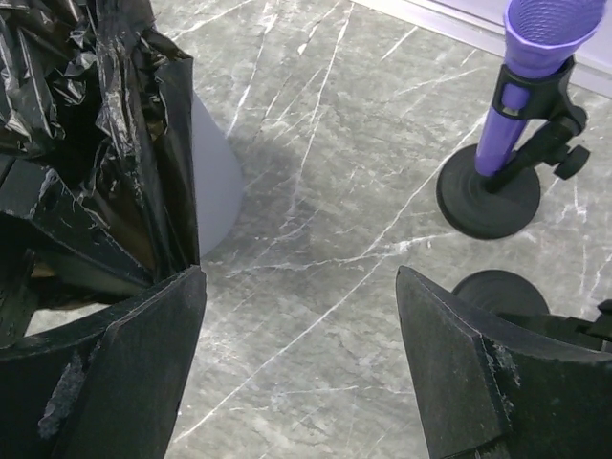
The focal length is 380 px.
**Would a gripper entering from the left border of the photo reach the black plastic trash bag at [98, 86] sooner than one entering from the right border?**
Yes.

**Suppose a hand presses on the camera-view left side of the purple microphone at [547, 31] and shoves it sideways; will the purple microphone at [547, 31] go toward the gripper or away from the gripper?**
Away from the gripper.

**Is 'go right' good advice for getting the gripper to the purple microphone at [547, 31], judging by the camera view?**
Yes.

